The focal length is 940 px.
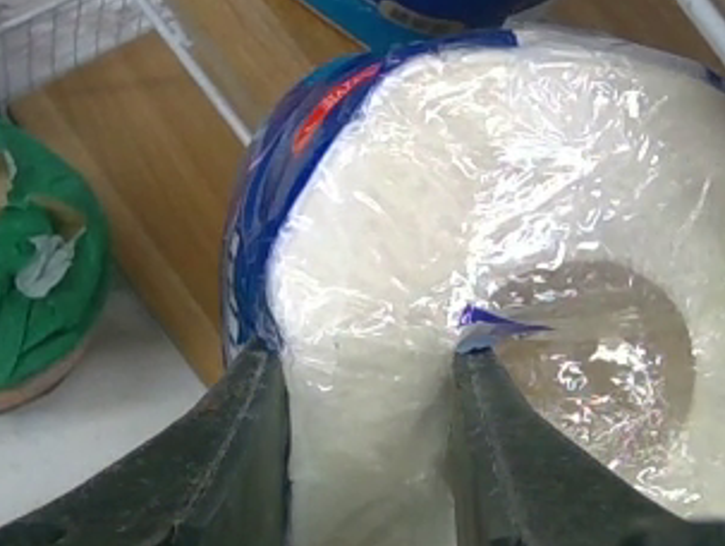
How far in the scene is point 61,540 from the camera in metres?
0.075

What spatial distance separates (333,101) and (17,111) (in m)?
0.393

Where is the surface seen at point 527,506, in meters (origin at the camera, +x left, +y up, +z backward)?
(-0.014, -0.020, -0.081)

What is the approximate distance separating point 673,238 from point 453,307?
0.037m

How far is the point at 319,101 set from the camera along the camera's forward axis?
0.466 ft

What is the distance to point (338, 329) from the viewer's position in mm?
129

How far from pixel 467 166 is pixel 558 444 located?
0.161ft

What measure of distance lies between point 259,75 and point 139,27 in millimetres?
281

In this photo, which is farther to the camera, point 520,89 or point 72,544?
point 520,89

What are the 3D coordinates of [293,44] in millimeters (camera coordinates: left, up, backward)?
(20, 67, -273)

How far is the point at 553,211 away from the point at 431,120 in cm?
2.2

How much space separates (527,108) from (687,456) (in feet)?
0.194

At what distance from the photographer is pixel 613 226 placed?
137 millimetres

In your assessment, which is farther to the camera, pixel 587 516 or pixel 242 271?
pixel 242 271

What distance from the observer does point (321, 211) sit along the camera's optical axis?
130mm

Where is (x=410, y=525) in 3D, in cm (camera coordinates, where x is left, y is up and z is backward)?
(-0.7, -3.6, -13.4)

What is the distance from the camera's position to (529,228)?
134mm

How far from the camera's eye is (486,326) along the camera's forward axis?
0.435ft

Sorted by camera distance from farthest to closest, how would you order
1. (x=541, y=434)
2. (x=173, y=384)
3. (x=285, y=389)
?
(x=173, y=384)
(x=285, y=389)
(x=541, y=434)

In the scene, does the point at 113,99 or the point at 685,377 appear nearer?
the point at 685,377

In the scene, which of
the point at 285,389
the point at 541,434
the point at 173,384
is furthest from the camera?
the point at 173,384

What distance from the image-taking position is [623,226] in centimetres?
13.8

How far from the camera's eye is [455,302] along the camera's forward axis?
132 millimetres
